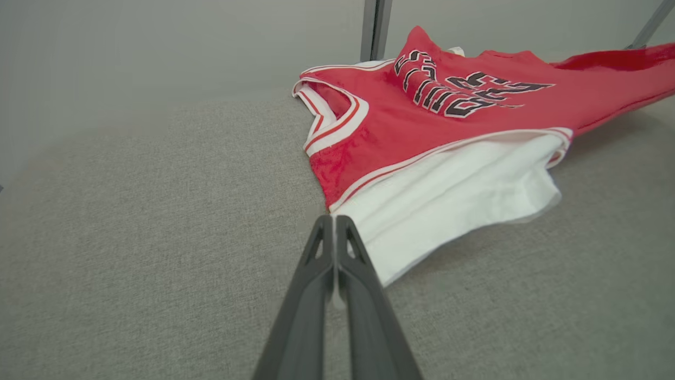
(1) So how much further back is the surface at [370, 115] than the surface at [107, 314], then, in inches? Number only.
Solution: 4.2
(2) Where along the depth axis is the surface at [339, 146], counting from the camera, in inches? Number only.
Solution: 9.6
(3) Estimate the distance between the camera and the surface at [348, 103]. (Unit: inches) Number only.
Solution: 11.2
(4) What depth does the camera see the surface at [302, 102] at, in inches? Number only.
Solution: 12.6
